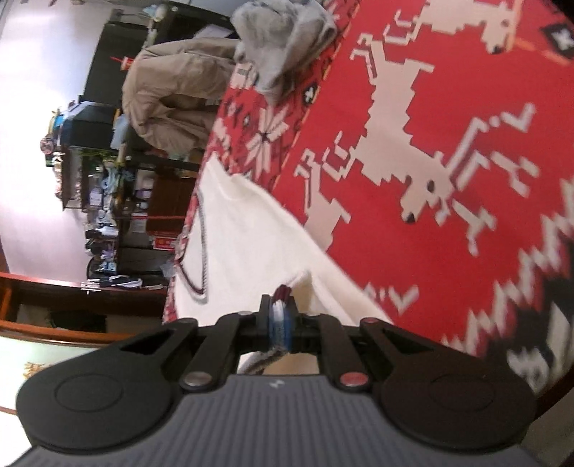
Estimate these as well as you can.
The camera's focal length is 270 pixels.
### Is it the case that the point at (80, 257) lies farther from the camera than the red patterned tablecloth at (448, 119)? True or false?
True.

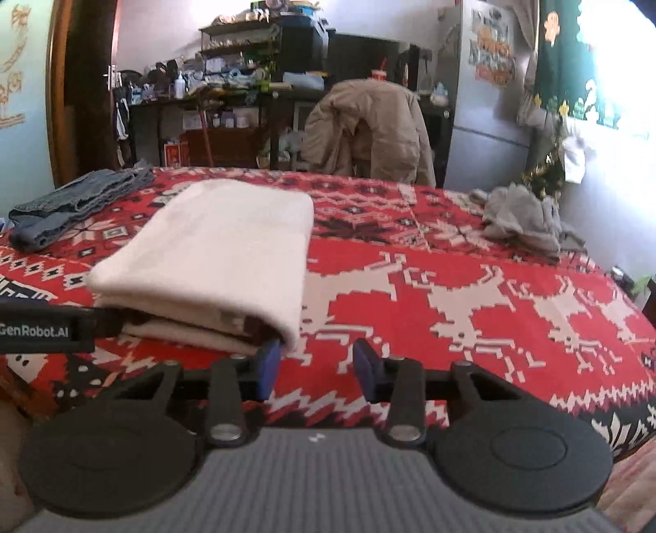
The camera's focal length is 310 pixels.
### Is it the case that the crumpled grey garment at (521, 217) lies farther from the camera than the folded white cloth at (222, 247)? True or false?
True.

